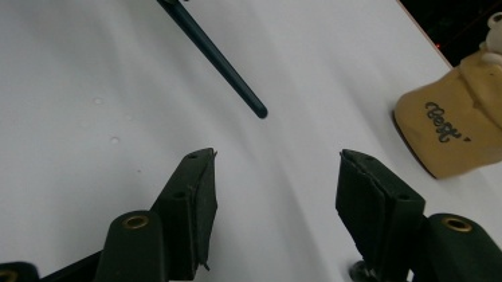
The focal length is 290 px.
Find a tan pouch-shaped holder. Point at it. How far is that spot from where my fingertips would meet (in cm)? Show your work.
Where the fingertips would meet: at (274, 178), depth ≈ 11.2 cm
Tan pouch-shaped holder: at (466, 117), depth ≈ 19.8 cm
Ahead = object depth - fingertip depth = 19.8 - 11.2 = 8.6 cm
Right of the fingertips ≈ 13.8 cm
Down from the fingertips ≈ -3.6 cm
Total distance = √(ahead² + right² + down²) = √(8.6² + 13.8² + (-3.6)²) = 16.7 cm
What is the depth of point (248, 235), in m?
0.133
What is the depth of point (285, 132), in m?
0.180
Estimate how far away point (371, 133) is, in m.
0.223
